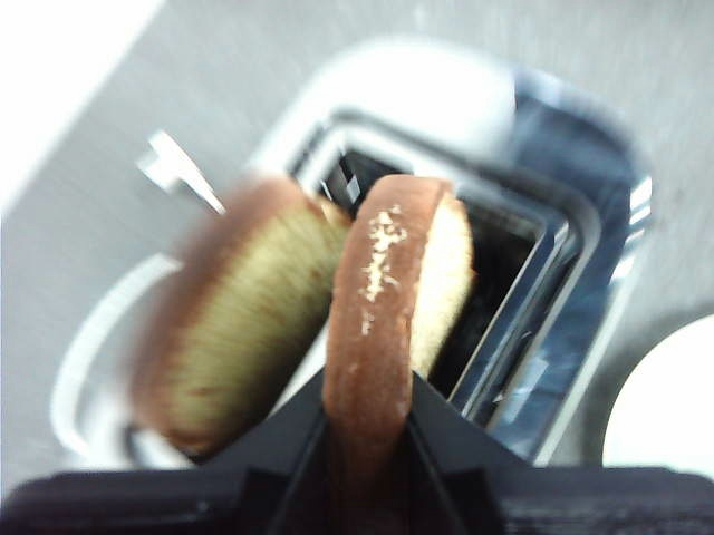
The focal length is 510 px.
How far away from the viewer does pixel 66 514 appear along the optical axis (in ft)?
0.171

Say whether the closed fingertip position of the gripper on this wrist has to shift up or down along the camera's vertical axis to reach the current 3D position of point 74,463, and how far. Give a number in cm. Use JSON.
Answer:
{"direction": "down", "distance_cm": 12.8}

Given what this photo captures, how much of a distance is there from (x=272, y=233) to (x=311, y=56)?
1.136 ft

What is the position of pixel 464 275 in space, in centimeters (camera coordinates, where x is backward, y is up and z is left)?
(-18.5, -0.3, -3.6)

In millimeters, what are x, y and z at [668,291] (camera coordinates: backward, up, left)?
(-340, -16, -202)

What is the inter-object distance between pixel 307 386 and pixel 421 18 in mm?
428

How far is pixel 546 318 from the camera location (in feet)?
0.586

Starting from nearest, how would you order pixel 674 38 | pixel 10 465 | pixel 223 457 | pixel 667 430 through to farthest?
pixel 223 457 → pixel 667 430 → pixel 674 38 → pixel 10 465

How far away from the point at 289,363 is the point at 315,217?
6.5 cm

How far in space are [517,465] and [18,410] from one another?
0.492 m

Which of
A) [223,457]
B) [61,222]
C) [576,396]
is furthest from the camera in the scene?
[61,222]

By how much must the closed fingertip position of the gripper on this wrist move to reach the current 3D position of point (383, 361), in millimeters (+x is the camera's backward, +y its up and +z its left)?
(36, 13, -2)

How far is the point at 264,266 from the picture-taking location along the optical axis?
0.179 meters

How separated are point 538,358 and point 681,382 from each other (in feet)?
0.636

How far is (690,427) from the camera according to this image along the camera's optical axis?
30.7 cm

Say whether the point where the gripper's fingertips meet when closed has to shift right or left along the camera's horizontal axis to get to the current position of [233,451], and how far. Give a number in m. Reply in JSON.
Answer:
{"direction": "left", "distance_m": 0.023}

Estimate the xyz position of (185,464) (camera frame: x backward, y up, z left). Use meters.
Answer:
(-0.202, -0.078, 0.071)

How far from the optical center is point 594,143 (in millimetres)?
193

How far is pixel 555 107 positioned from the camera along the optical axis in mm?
201

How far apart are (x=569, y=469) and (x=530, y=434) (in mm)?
120

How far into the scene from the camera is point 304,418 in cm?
9.5

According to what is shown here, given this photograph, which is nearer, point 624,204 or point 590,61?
point 624,204

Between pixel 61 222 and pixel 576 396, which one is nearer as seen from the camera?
pixel 576 396

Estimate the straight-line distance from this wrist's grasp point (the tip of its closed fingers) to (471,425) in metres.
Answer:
0.036

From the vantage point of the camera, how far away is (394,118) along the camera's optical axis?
0.217m

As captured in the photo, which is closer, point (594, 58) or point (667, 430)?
point (667, 430)

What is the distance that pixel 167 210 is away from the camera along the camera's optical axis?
45.7 centimetres
